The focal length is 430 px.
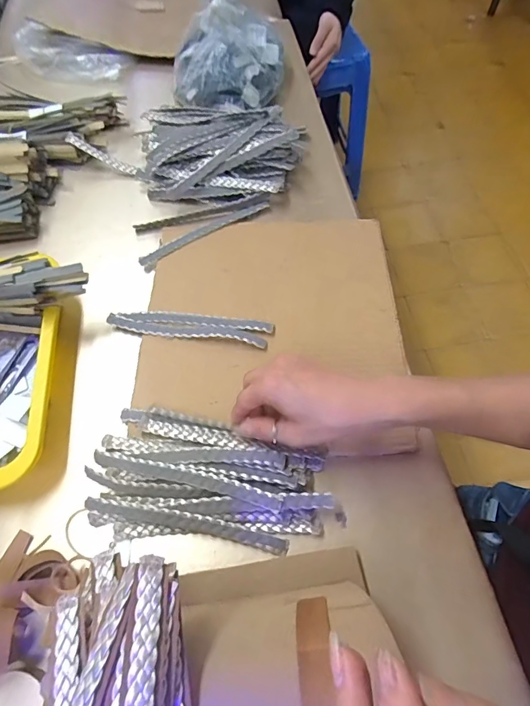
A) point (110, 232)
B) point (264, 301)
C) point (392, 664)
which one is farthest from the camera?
point (110, 232)

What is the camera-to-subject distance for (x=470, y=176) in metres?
1.57

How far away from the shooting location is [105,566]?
253 millimetres

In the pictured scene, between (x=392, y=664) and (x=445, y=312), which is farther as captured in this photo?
(x=445, y=312)

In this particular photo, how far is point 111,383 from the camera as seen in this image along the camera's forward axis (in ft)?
1.40

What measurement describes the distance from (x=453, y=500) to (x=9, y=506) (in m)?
0.39

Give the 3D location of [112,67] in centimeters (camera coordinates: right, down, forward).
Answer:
(-24.4, -45.5, 69.1)

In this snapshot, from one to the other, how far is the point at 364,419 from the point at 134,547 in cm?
21.7

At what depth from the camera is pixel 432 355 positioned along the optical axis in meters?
1.29

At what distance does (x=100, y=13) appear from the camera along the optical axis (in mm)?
747

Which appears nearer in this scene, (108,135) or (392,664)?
(392,664)

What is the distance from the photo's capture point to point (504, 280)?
4.533 feet

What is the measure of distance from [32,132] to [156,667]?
636 millimetres

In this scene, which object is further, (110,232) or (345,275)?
(110,232)

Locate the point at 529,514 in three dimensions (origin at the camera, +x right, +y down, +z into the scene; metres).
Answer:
(0.242, 0.149, 0.399)

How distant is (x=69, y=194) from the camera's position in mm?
570

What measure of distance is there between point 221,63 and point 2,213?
1.143 ft

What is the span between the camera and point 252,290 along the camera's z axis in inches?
18.46

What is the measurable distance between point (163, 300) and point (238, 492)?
24.1 cm

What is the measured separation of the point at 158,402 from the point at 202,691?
9.54 inches

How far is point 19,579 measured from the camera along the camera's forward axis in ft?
1.04

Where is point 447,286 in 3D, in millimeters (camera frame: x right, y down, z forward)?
(563, -205, 1369)

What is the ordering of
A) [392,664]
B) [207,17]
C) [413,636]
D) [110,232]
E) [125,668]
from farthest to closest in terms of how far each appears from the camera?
[207,17] > [110,232] > [413,636] > [125,668] > [392,664]
